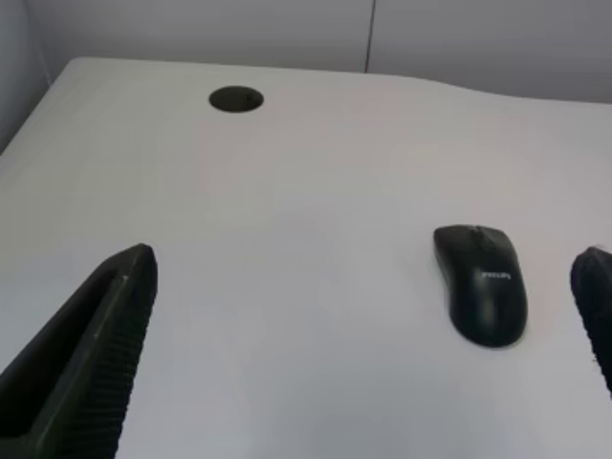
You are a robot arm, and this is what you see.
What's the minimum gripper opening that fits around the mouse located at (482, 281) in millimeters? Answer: 53
